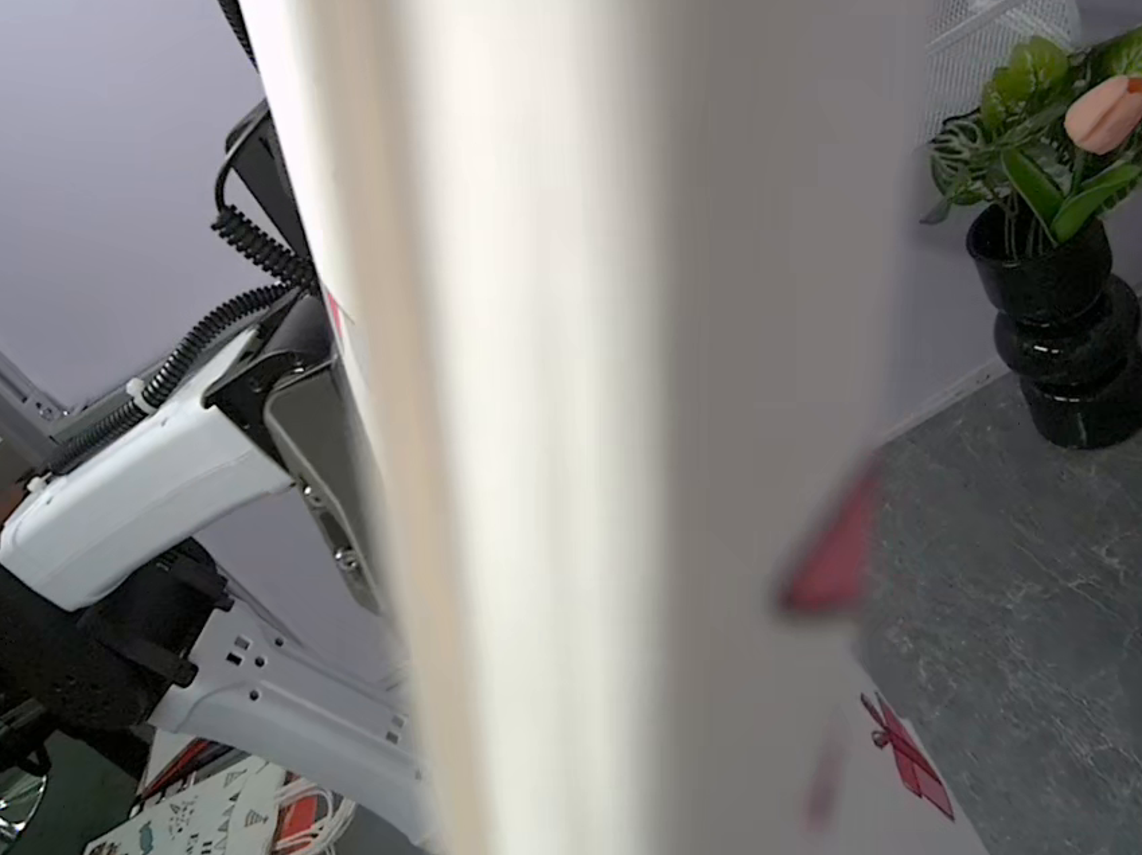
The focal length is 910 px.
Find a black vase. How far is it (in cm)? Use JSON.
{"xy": [1068, 320], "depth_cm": 65.2}
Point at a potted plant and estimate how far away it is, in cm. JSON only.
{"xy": [1103, 118], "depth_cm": 51.7}
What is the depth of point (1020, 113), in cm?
57.4
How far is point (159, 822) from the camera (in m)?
0.942
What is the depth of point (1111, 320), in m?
0.656
